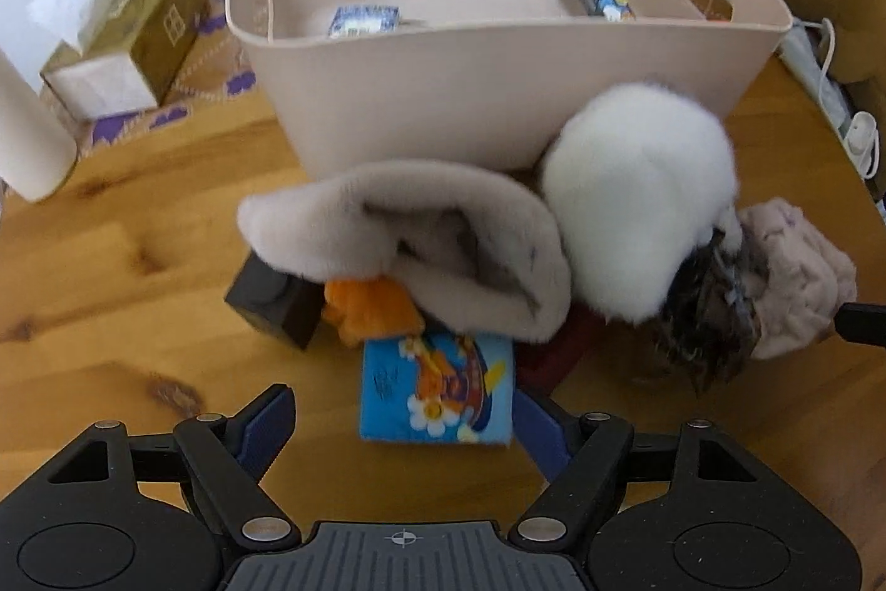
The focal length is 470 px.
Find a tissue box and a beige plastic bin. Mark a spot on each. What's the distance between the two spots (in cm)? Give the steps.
Tissue box: at (442, 387), depth: about 18.9 cm
Beige plastic bin: at (477, 84), depth: about 17.8 cm
Difference across the image: about 12.5 cm
Depth difference = 18.9 - 17.8 = 1.1 cm
Distance = sqrt(difference across the image^2 + depth difference^2) = sqrt(12.5^2 + 1.1^2) = 12.5 cm
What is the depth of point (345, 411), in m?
0.214
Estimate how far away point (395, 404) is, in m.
0.189
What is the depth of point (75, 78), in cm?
23.8
